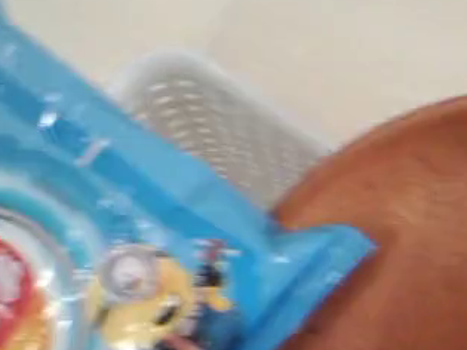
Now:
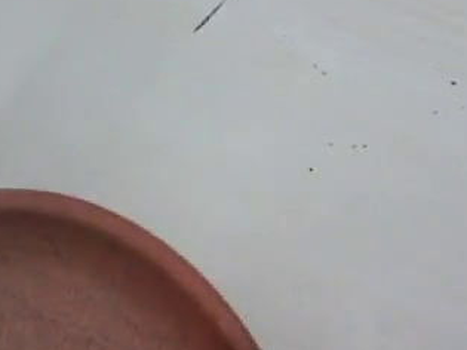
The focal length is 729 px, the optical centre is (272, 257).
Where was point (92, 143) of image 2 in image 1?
[301, 60]
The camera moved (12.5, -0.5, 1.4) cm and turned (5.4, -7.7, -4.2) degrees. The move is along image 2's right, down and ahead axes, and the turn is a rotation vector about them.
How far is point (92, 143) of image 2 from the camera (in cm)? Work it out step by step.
Same point in image 1: (301, 60)
Lens distortion: small
With the camera's turn undone = (301, 60) rotated by (-5.4, 7.7, 4.2) degrees = (410, 136)
Shift in x = 410 − 92 = 318 px
Pixels from centre = 410 − 272 = 138 px
Depth = (focal length × move right − pixels from centre × move ahead) / shift = (729 × 12.5 − 138 × 1.4) / 318 = (9112.5 − 193.2) / 318 = 8919.3 / 318 = 28.0 cm
